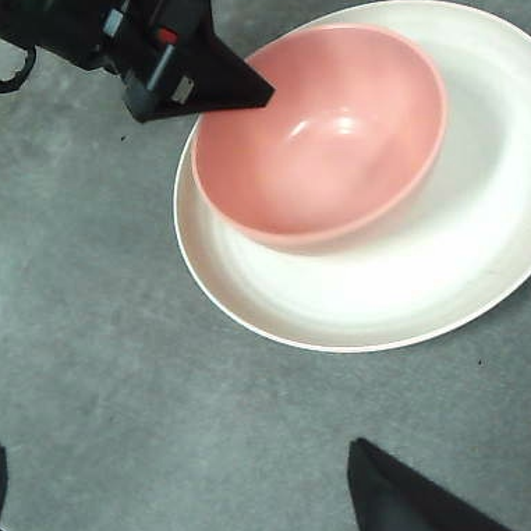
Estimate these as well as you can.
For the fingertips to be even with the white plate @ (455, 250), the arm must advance 19.6 cm.
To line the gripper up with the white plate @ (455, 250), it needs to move 13.6 cm right.
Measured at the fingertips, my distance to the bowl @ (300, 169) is 27.5 cm.
